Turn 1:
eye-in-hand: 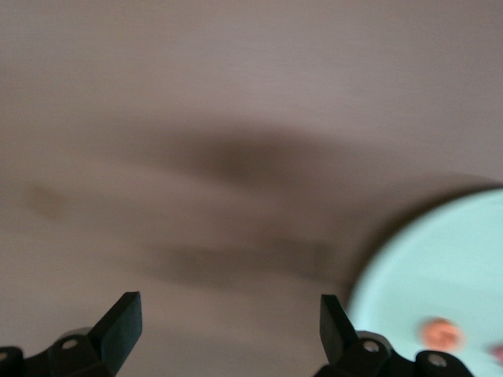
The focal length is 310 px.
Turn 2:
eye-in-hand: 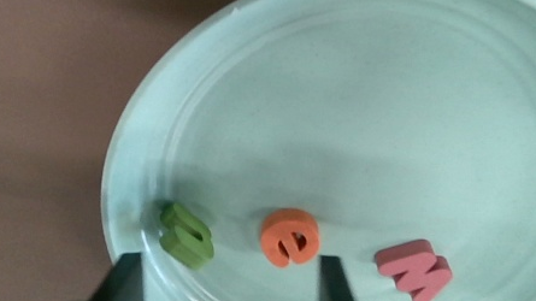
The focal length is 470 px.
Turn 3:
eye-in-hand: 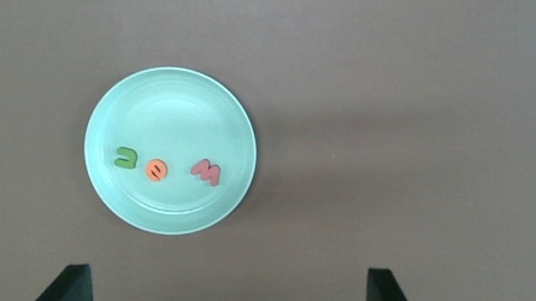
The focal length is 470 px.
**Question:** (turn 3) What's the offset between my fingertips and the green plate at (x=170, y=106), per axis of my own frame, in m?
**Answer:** left 0.097, up 0.016, forward 0.394

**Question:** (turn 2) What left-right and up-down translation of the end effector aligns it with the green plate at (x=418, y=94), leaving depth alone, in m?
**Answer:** right 0.070, up 0.063

